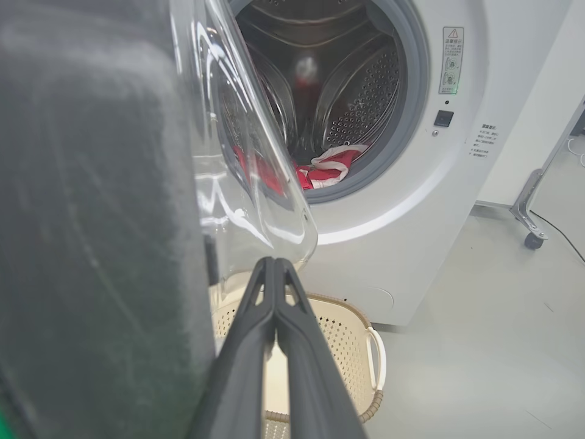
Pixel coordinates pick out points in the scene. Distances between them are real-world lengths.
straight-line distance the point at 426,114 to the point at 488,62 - 85 mm.
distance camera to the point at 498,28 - 330 mm.
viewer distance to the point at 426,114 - 402 mm.
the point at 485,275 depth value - 851 mm.
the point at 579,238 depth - 1104 mm.
